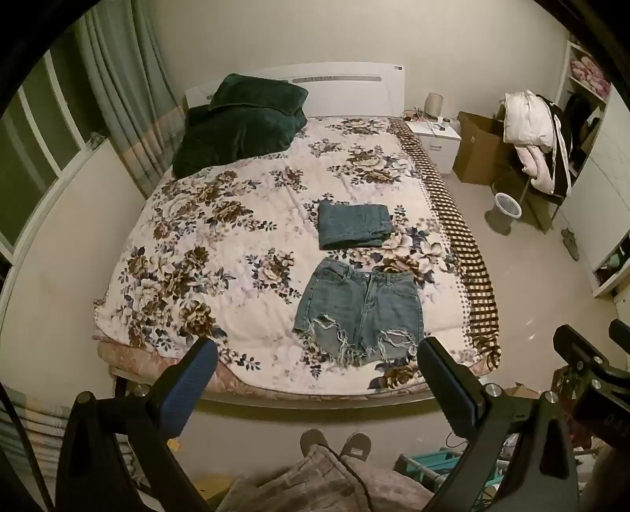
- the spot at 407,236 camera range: 93.9 centimeters.
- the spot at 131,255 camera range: 99.5 centimeters.
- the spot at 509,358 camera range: 104.3 centimeters.
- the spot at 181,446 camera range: 88.9 centimeters.
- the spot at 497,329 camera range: 70.4 centimeters.
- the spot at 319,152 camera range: 134.5 centimeters.
